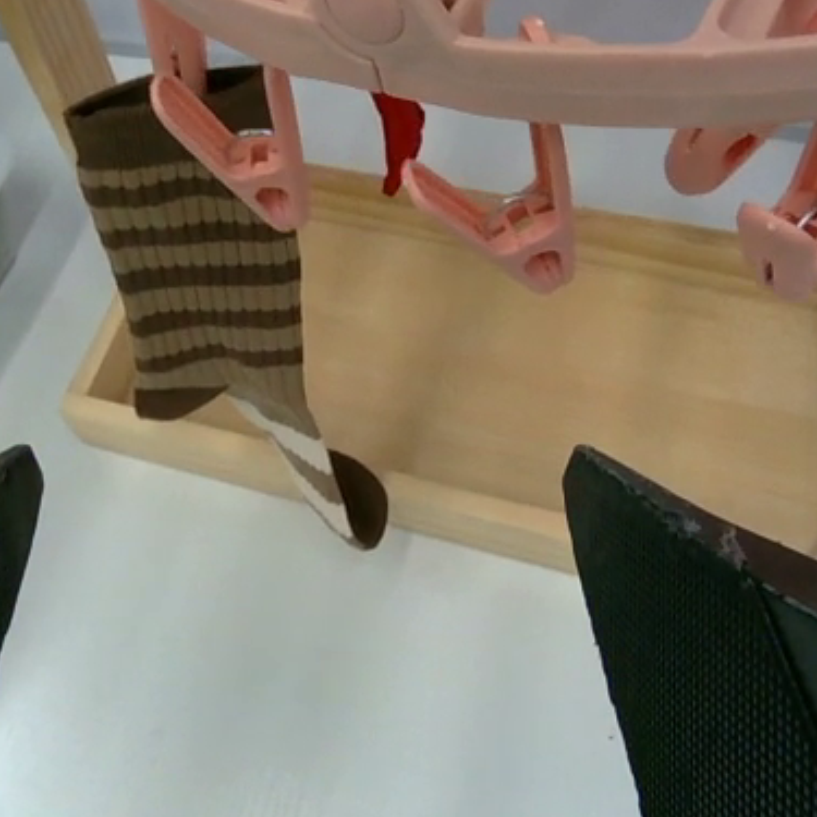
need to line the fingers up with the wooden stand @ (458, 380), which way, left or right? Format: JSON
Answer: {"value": "right"}
